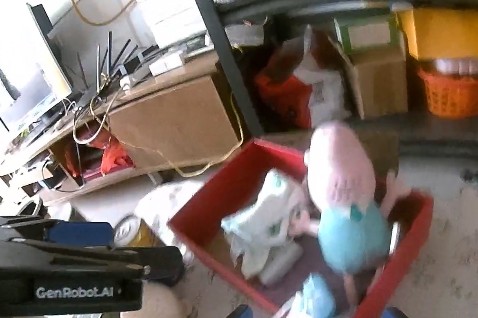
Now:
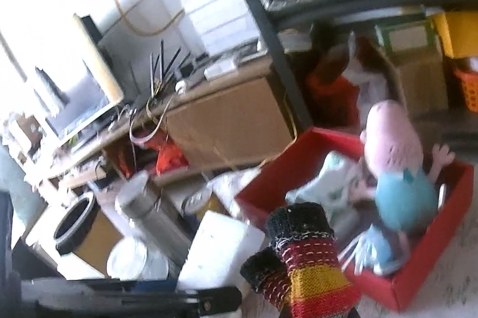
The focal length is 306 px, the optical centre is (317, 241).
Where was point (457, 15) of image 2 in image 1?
[426, 12]
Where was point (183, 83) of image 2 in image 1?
[127, 79]
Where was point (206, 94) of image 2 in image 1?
[150, 93]
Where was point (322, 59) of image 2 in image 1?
[275, 54]
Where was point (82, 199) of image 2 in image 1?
[32, 199]
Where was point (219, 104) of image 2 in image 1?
[163, 104]
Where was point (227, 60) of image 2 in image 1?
[173, 54]
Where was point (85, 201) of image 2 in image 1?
[33, 203]
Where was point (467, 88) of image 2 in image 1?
[431, 90]
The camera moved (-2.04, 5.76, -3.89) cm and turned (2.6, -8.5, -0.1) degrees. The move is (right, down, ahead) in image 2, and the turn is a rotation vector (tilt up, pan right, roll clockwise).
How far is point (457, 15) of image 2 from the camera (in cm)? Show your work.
In image 1: (426, 12)
Lens distortion: too large to triangulate
Estimated depth: about 45.3 cm
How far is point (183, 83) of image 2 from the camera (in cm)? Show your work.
In image 1: (127, 79)
Lens distortion: too large to triangulate
Estimated depth: about 75.4 cm
